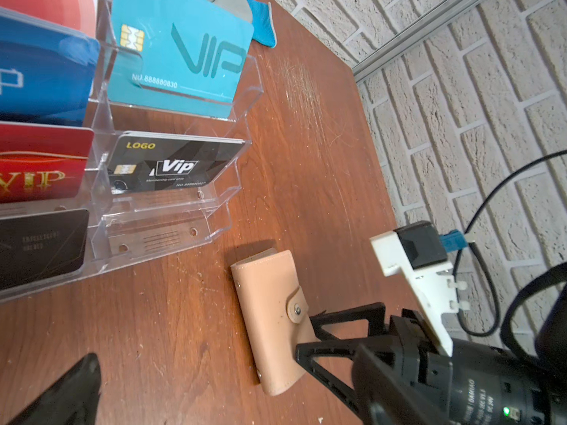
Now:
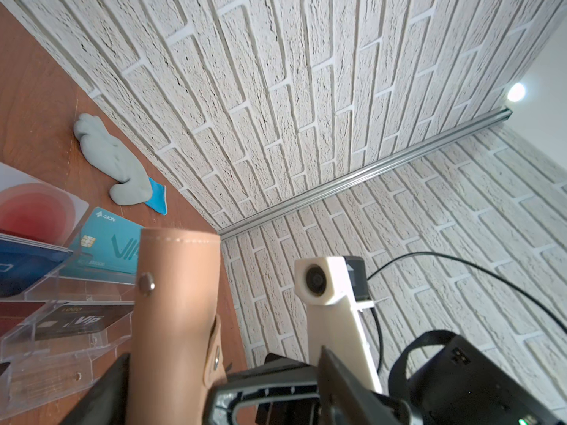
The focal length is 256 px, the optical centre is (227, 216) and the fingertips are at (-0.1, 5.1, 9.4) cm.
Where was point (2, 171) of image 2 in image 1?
out of view
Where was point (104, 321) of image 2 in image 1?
[204, 170]
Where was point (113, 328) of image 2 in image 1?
[220, 179]
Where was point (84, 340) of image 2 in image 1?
[190, 193]
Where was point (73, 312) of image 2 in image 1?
[147, 151]
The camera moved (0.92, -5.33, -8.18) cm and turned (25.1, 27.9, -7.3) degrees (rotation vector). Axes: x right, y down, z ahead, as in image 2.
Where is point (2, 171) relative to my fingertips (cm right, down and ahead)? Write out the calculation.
In image 1: out of view, so can't triangulate
Depth by eye ≈ 13.2 cm
Right of the camera ≈ -11.7 cm
Down from the camera ≈ -2.2 cm
From the fingertips = (right, down, depth) − fingertips = (-11.7, -2.2, 13.2) − (-0.1, 5.1, 9.4) = (-11.6, -7.3, 3.8) cm
Between the fingers? no
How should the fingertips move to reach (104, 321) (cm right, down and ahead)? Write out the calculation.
In image 1: (204, 170)
Lens distortion: small
Corrected for the turn = (204, 170) rotated by (-25.1, -27.9, 7.3) degrees = (57, 276)
Disparity in x = 57 − 104 = -47 px
Pixels from centre = 57 − 227 = -170 px
Depth = (focal length × move right − pixels from centre × move ahead) ÷ disparity = (256 × 0.92 − (-170) × (-8.18)) ÷ (-47) = (235.52 − 1390.6) ÷ (-47) = -1155.08 ÷ (-47) = 24.6 cm
Right of the camera ≈ -11.8 cm
Down from the camera ≈ 9.4 cm
From the fingertips = (right, down, depth) − fingertips = (-11.8, 9.4, 24.6) − (-0.1, 5.1, 9.4) = (-11.7, 4.3, 15.2) cm
Between the fingers? no
